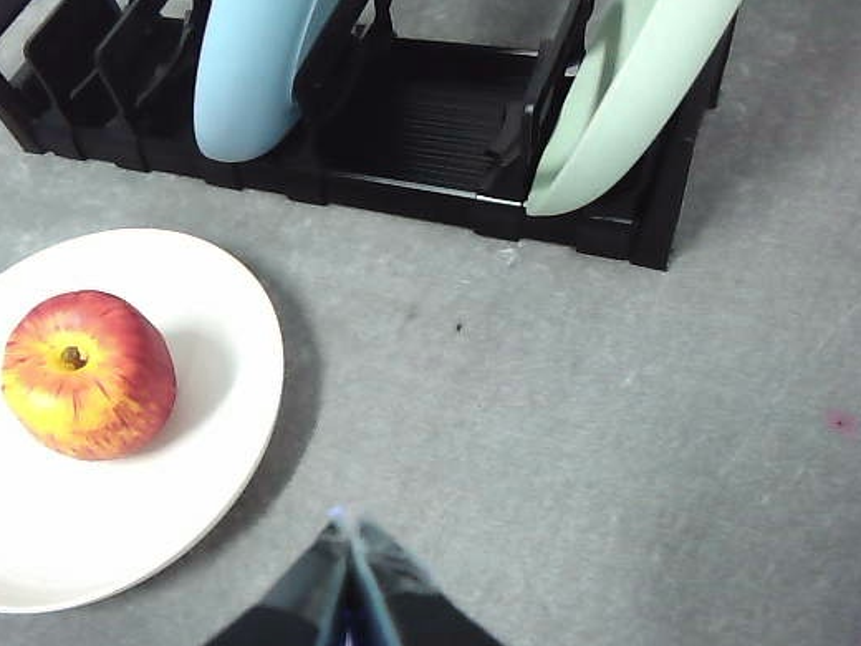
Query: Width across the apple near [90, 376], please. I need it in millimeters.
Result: The physical width of the apple near [90, 376] comes out to 74 mm.
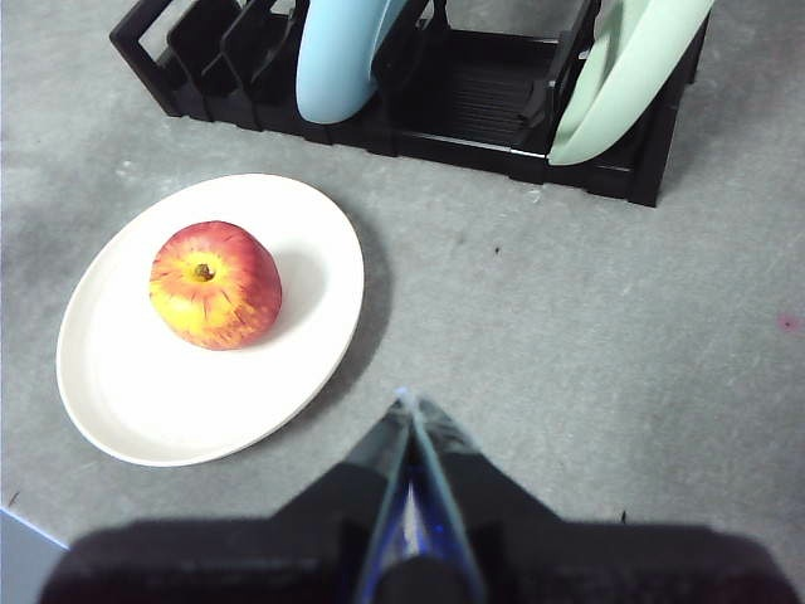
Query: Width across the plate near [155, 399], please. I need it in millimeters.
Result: The physical width of the plate near [155, 399] comes out to 198 mm.
